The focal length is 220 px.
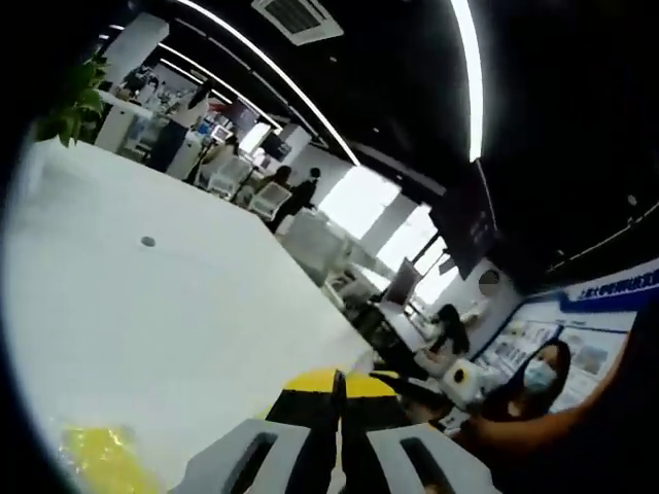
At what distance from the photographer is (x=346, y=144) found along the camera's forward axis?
15.306 ft

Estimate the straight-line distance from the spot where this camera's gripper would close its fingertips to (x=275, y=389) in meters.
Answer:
0.287

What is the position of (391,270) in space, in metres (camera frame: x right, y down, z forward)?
(1.126, 0.083, 4.682)

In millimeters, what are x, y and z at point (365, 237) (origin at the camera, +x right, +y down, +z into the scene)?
(584, -689, 5102)

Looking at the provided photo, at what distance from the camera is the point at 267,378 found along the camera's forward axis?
1.108ft

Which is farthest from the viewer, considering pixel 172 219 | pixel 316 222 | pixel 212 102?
pixel 212 102

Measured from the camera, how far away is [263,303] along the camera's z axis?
54.2cm

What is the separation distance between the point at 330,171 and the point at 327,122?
6.360ft

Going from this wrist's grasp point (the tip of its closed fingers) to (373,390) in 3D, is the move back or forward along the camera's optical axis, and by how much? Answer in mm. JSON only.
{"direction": "back", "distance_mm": 46}

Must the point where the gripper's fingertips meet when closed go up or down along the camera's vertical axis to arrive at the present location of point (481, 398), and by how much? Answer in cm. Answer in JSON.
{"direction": "down", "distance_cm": 14.3}

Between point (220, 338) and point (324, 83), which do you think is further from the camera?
point (324, 83)

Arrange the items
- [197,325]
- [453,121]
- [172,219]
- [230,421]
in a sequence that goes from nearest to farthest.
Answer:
[230,421]
[197,325]
[172,219]
[453,121]

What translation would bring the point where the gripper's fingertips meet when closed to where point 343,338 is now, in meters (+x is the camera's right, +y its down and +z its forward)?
(0.013, 0.187, 0.571)

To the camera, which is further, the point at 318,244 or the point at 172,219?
the point at 318,244

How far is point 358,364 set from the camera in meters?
0.607

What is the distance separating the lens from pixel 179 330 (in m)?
0.273

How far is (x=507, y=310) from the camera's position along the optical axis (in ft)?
10.713

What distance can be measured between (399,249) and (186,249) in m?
4.615

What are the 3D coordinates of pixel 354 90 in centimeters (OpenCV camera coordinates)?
(22.9, -280.9, 261.4)

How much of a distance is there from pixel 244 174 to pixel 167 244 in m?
2.568

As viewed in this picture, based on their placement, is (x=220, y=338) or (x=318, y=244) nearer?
(x=220, y=338)

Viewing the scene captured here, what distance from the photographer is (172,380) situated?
0.196 meters

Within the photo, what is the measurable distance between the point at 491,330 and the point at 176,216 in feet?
15.131

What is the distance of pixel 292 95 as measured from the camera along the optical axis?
3.854 m

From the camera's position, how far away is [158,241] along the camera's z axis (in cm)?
37.8

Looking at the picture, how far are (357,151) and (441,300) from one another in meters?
4.008

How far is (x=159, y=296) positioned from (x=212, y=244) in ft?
1.068
